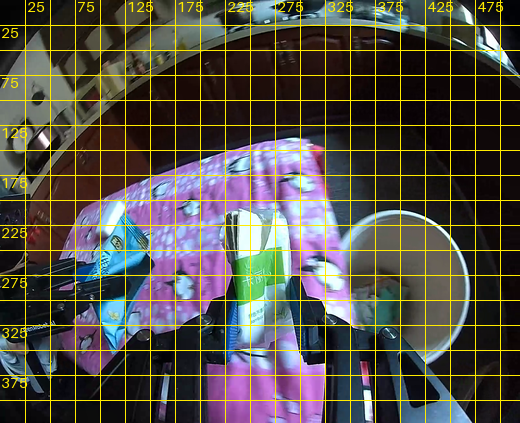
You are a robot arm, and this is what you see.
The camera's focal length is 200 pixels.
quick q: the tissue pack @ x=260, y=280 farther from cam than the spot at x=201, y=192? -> No.
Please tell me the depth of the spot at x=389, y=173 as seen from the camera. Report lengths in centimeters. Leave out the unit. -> 89.4
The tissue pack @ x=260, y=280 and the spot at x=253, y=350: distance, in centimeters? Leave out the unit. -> 10.2
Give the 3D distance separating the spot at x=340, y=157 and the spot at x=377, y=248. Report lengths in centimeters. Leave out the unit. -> 85.4
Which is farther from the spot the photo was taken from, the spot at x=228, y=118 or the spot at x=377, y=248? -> spot at x=228, y=118
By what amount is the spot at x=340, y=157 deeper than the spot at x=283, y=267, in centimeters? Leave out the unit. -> 93.8
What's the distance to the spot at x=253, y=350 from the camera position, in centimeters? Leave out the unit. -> 16.5
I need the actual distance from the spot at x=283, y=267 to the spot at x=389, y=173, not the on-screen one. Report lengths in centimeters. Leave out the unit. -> 108.0
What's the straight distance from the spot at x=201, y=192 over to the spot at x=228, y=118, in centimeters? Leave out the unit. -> 103.1
